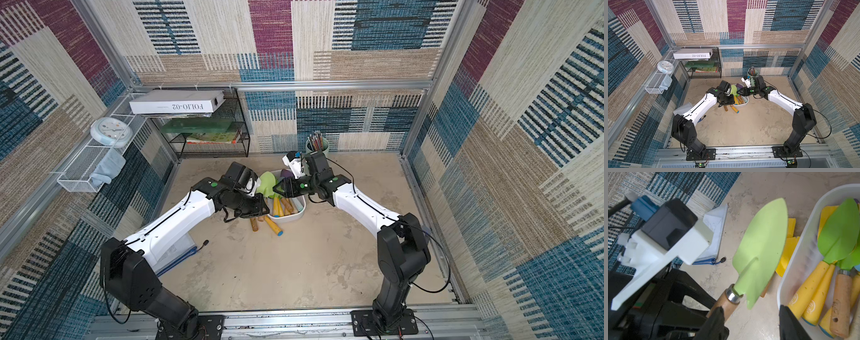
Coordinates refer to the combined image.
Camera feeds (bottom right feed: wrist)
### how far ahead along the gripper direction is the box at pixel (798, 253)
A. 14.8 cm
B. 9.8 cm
A. 14.8 cm

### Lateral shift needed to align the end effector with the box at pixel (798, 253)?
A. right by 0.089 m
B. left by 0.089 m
A. right by 0.089 m

